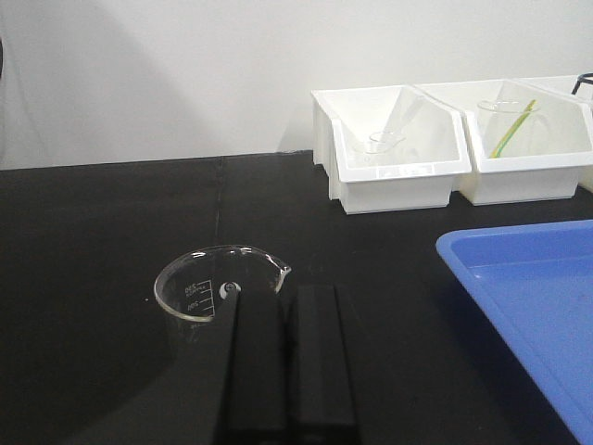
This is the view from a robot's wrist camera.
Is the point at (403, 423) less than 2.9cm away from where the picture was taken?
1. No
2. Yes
1. No
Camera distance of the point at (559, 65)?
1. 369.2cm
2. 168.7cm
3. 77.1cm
3. 77.1cm
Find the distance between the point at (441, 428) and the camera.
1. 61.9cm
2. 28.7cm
2. 28.7cm
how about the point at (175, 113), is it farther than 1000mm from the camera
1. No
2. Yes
1. No
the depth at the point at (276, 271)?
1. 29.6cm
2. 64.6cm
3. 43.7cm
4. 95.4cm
1. 29.6cm
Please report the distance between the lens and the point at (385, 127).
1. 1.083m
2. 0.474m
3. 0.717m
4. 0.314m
3. 0.717m
